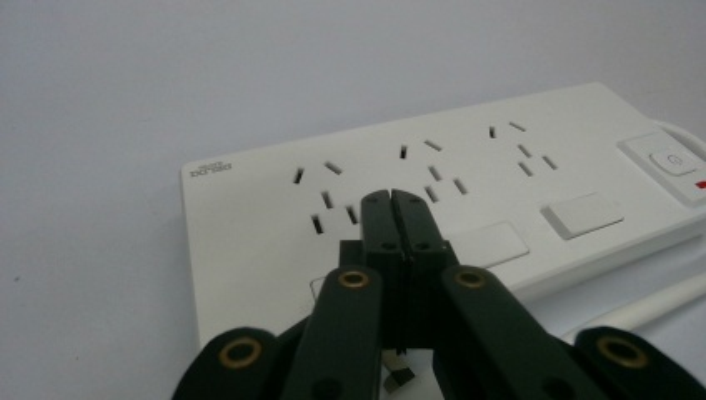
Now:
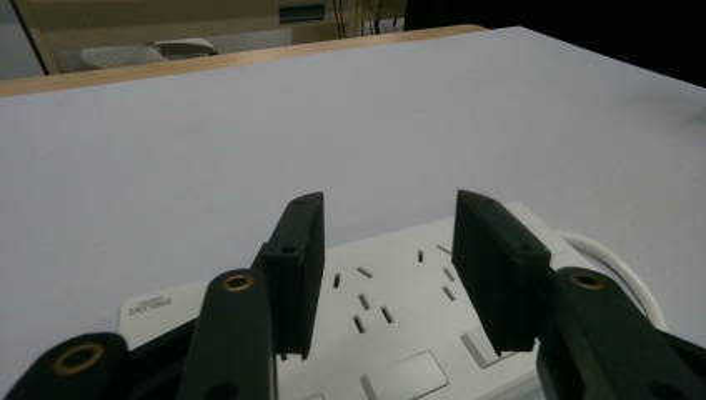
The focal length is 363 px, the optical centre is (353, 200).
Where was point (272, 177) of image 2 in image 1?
[317, 58]
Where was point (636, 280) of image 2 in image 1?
out of view
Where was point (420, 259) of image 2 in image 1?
[492, 135]
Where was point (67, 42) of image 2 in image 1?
out of view
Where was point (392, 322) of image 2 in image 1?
[465, 193]
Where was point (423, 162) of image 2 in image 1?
[483, 45]
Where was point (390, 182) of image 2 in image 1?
[447, 65]
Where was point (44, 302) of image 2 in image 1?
[101, 172]
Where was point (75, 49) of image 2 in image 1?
out of view
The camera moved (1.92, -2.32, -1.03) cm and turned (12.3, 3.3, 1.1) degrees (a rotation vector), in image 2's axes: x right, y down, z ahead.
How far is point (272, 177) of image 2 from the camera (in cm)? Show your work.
Match in image 1: (317, 58)
Lens distortion: small
Corrected for the turn = (317, 58) rotated by (-12.3, -3.3, -1.1) degrees = (296, 142)
Shift in y = 142 − 177 = -35 px
Pixels from centre = 142 − 200 = -58 px
Depth = (focal length × move down − pixels from centre × move ahead) ÷ shift = (363 × (-2.32) − (-58) × (-1.03)) ÷ (-35) = (-842.16 − 59.74) ÷ (-35) = -901.9 ÷ (-35) = 25.8 cm
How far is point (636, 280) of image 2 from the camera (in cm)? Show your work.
Match in image 1: out of view, so can't triangulate
Depth by eye ≈ 20.0 cm
